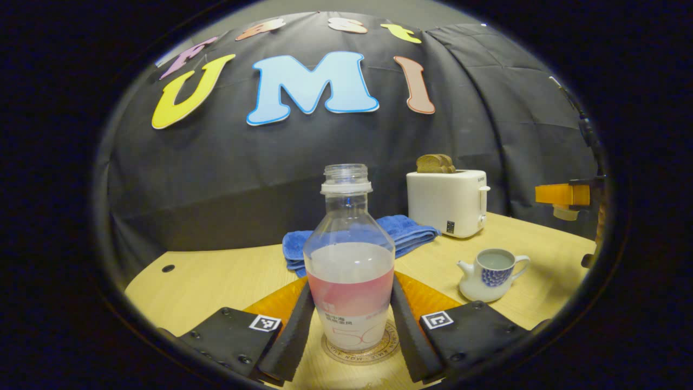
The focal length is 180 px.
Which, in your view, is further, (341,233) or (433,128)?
(433,128)

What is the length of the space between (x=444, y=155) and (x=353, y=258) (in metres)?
0.41

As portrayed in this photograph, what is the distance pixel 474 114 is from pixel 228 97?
950 mm

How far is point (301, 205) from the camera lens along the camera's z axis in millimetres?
443

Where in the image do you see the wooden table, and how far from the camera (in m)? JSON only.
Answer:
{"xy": [217, 281], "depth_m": 0.257}

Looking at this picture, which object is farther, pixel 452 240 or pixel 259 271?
pixel 452 240

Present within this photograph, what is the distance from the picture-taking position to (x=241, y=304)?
20.1cm

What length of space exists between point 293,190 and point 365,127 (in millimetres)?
279

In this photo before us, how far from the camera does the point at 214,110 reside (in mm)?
342

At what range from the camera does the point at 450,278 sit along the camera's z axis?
22.8cm

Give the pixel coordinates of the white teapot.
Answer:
[489,273]

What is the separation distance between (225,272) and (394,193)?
20.40 inches

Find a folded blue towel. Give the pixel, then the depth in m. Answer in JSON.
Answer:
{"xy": [403, 236], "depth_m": 0.364}

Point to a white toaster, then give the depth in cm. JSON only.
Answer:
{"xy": [447, 202], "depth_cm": 35.1}

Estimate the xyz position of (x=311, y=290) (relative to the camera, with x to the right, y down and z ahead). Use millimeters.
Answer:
(-27, 78, 111)

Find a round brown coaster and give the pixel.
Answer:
(366, 357)

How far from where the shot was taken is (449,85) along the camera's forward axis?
19.54 inches

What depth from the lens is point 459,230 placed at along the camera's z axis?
33.6 cm

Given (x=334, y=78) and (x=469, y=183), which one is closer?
(x=469, y=183)

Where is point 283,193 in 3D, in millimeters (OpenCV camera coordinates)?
(-165, -16, 427)

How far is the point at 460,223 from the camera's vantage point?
1.084 ft

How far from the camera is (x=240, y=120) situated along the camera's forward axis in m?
0.37
